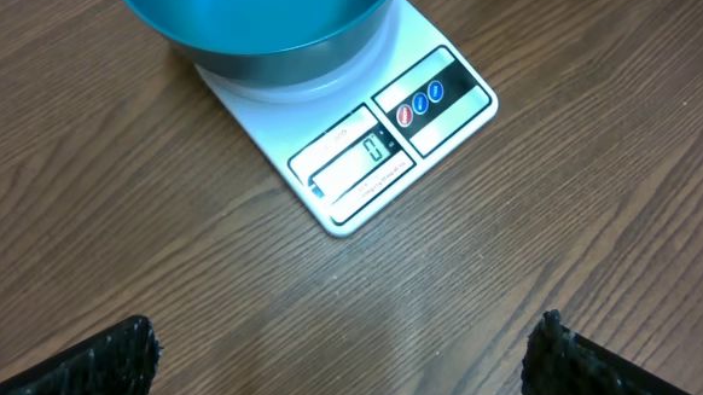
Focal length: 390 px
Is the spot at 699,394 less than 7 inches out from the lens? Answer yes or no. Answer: No.
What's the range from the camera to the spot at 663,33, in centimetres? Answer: 30.5 centimetres.
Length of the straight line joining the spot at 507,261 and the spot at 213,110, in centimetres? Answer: 23.4 centimetres.
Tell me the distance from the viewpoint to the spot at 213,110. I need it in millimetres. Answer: 289 millimetres.
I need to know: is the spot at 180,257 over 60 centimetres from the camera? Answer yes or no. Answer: No.
